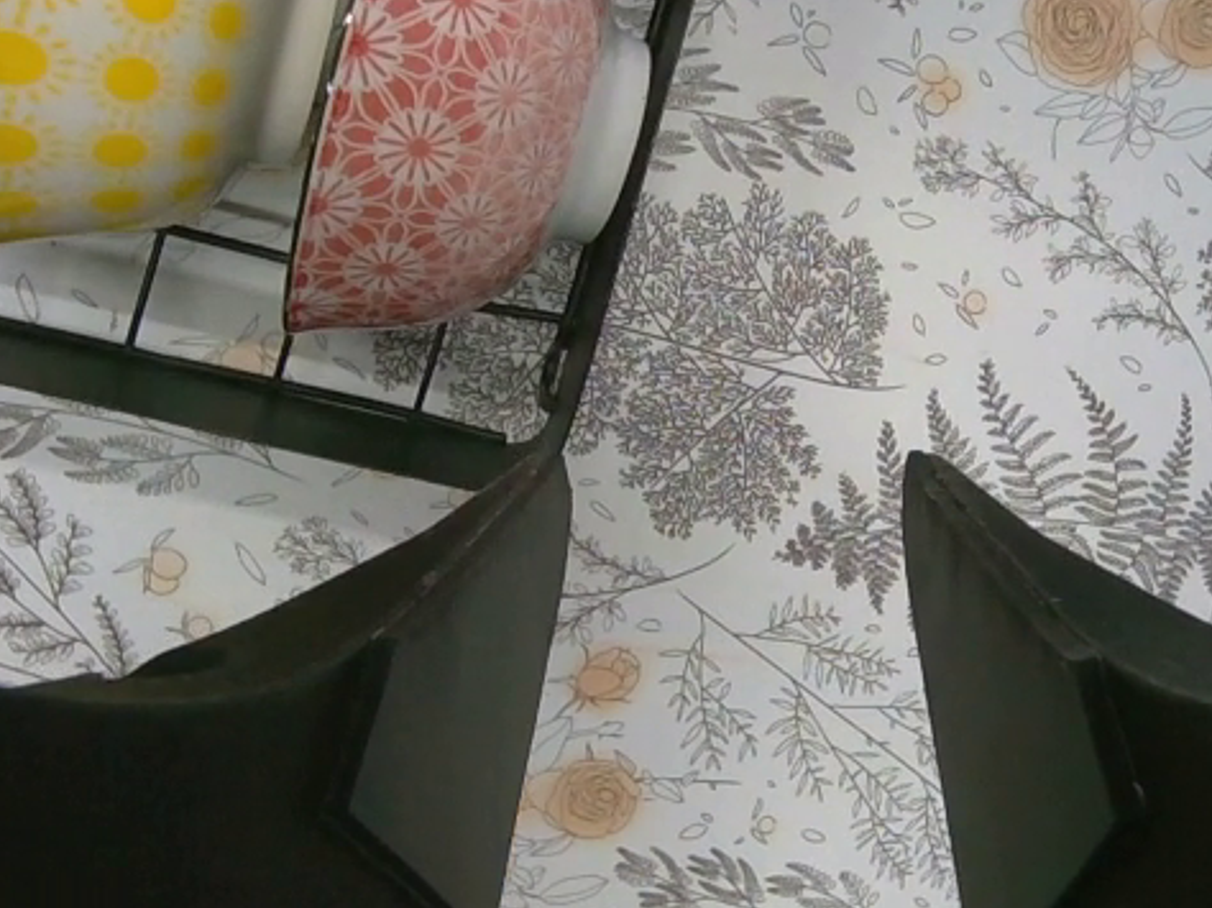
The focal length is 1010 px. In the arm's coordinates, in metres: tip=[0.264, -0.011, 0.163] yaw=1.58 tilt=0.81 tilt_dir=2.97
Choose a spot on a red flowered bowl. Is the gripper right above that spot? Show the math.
Red flowered bowl: at (481, 116)
Going straight down, the gripper lands at: (643, 372)
Gap right in the image: about -0.037 m
Gap up in the image: about 0.056 m
Image right, in the arm's axes = (cos(yaw), sin(yaw)) = (cos(1.58), sin(1.58)) = (-0.009, 1.000)
Image up, in the arm's axes = (-sin(yaw), cos(yaw)) = (-1.000, -0.009)
Move = gap right * image right + gap up * image up = -0.037 * (-0.009, 1.000) + 0.056 * (-1.000, -0.009) = (-0.056, -0.038) m
Target = tip + move = (0.264, -0.011) + (-0.056, -0.038) = (0.208, -0.049) m
Distance to move = sqrt((-0.056)^2 + (-0.038)^2) = 0.068 m
Lined up (within 0.02 m)? 0.068 >= 0.02, so no
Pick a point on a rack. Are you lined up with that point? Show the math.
Rack: at (267, 410)
Going straight down, the gripper lands at: (643, 372)
Gap right in the image: about -0.092 m
Gap up in the image: about -0.003 m
Image right, in the arm's axes = (cos(yaw), sin(yaw)) = (cos(1.58), sin(1.58)) = (-0.009, 1.000)
Image up, in the arm's axes = (-sin(yaw), cos(yaw)) = (-1.000, -0.009)
Move = gap right * image right + gap up * image up = -0.092 * (-0.009, 1.000) + (-0.003) * (-1.000, -0.009) = (0.004, -0.092) m
Target = tip + move = (0.264, -0.011) + (0.004, -0.092) = (0.268, -0.103) m
Distance to move = sqrt(0.004^2 + (-0.092)^2) = 0.092 m
Lined up (within 0.02 m)? 0.092 >= 0.02, so no
